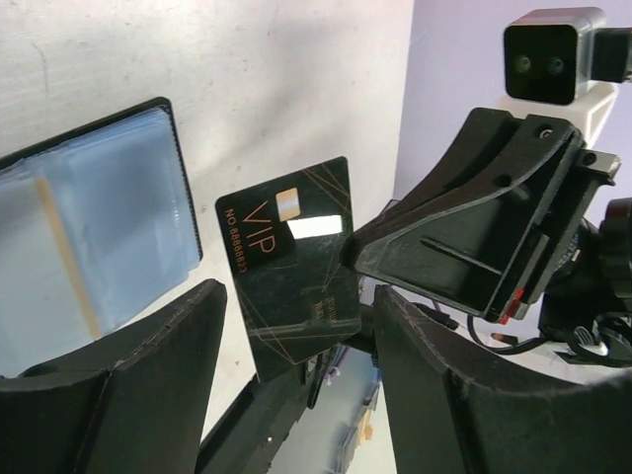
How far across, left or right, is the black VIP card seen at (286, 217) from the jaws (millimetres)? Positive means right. -4
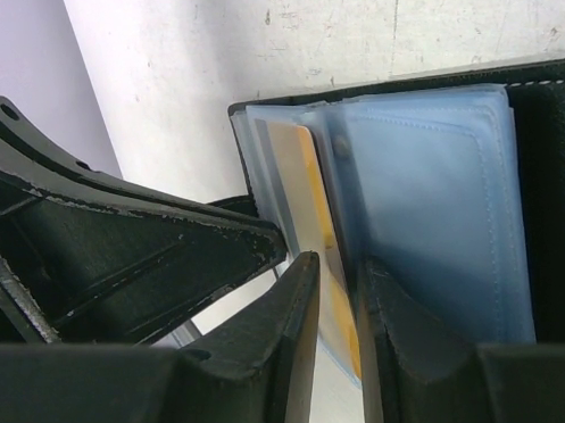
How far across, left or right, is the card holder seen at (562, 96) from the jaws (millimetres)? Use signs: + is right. 38
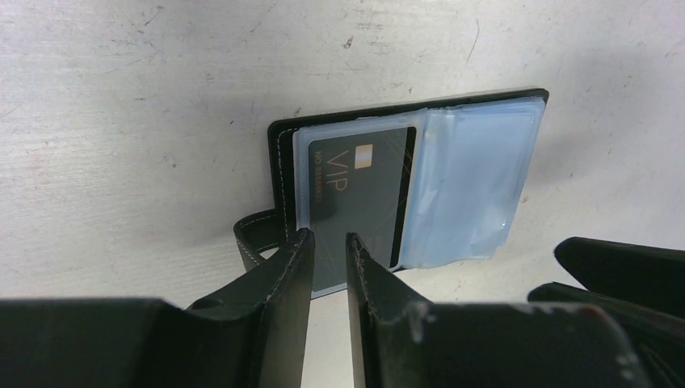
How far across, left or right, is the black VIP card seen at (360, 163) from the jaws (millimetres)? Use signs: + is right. 14
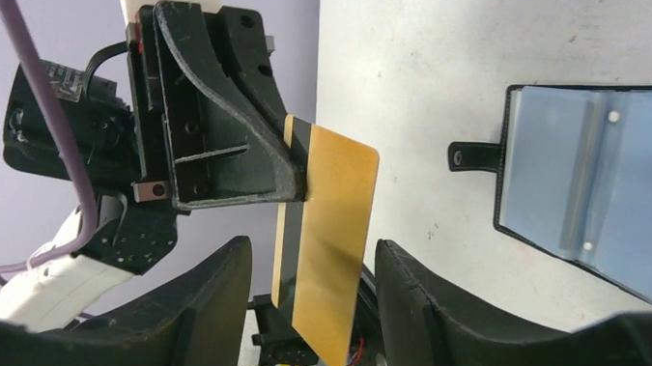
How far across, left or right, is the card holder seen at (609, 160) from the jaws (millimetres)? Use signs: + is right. 158
